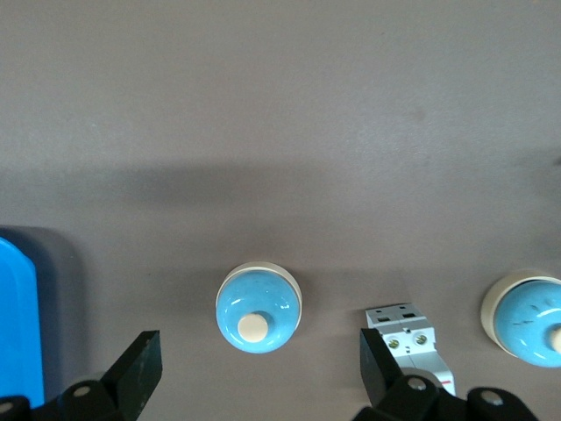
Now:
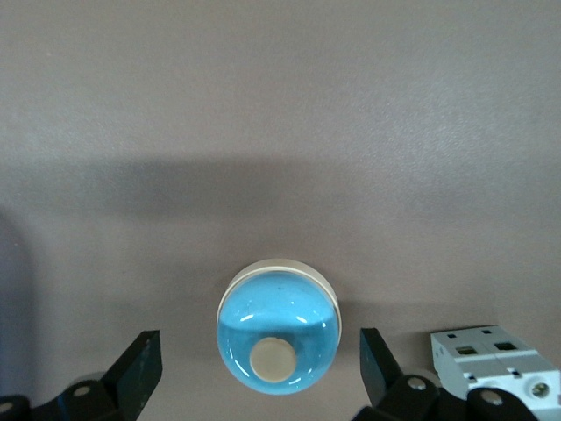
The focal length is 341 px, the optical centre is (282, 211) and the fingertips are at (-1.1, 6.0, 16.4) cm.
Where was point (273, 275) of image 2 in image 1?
[253, 273]
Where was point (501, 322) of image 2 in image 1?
[413, 301]
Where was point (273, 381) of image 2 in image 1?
[254, 343]
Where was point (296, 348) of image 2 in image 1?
[269, 320]
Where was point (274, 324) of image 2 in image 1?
[254, 306]
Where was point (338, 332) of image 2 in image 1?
[299, 311]
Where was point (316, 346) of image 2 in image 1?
[283, 319]
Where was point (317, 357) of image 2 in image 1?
[284, 327]
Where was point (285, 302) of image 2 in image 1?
[261, 290]
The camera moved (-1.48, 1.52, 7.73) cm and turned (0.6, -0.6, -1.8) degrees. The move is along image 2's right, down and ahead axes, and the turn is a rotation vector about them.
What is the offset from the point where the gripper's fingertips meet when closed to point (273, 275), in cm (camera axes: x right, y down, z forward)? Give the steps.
In image 1: (253, 273)
Lens distortion: small
Corrected for the turn = (253, 273) rotated by (-0.6, 0.6, 1.8) degrees = (255, 276)
Disparity in x = 255 − 273 = -18 px
Pixels from centre = 255 − 282 = -27 px
Depth = (focal length × move right − pixels from centre × move ahead) ÷ disparity = (341 × (-1.48) − (-27) × 7.73) ÷ (-18) = (-504.68 − (-208.71)) ÷ (-18) = -295.97 ÷ (-18) = 16.4 cm
Right of the camera = (x − centre x) × depth ÷ focal length = (273 − 282) × 16.4 ÷ 341 = -0.4 cm
Down from the camera = (y − centre y) × depth ÷ focal length = (275 − 211) × 16.4 ÷ 341 = 3.1 cm
From the fingertips = (right, down, depth) − fingertips = (-0.4, 3.1, 16.4) − (-1.1, 6.0, 16.4) = (0.7, -2.9, 0.0) cm
Between the fingers? no
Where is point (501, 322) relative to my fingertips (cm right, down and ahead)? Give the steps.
In image 1: (413, 301)
Lens distortion: small
Corrected for the turn = (413, 301) rotated by (-0.6, 0.6, 1.8) degrees = (415, 309)
Disparity in x = 415 − 501 = -86 px
Pixels from centre = 415 − 282 = 133 px
Depth = (focal length × move right − pixels from centre × move ahead) ÷ disparity = (341 × (-1.48) − 133 × 7.73) ÷ (-86) = (-504.68 − 1028.09) ÷ (-86) = -1532.77 ÷ (-86) = 17.8 cm
Right of the camera ≈ 11.6 cm
Down from the camera ≈ 5.9 cm
From the fingertips = (right, down, depth) − fingertips = (11.6, 5.9, 17.8) − (-1.1, 6.0, 16.4) = (12.7, -0.1, 1.4) cm
Between the fingers? no
